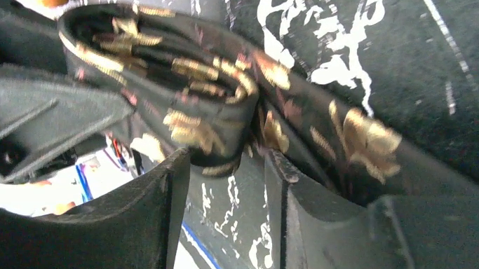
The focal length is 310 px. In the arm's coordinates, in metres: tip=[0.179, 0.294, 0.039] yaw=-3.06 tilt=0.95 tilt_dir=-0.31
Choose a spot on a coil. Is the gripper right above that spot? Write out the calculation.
Coil: pixel (155, 81)
Spot straight below the gripper: (225, 154)
Error right in the picture ≈ -0.023 m
Error up in the picture ≈ 0.037 m
Picture right, in the arm's axes = (cos(yaw), sin(yaw)) = (cos(-3.06), sin(-3.06)) = (-0.997, -0.082)
Picture up, in the arm's axes = (-sin(yaw), cos(yaw)) = (0.082, -0.997)
Move = error right × picture right + error up × picture up = -0.023 × (-0.997, -0.082) + 0.037 × (0.082, -0.997) = (0.026, -0.035) m
Goal = tip + move = (0.179, 0.294) + (0.026, -0.035) = (0.205, 0.259) m
Length of the move = √(0.026² + (-0.035)²) = 0.044 m
Lined up (within 0.02 m)? 0.044 ≥ 0.02, so no
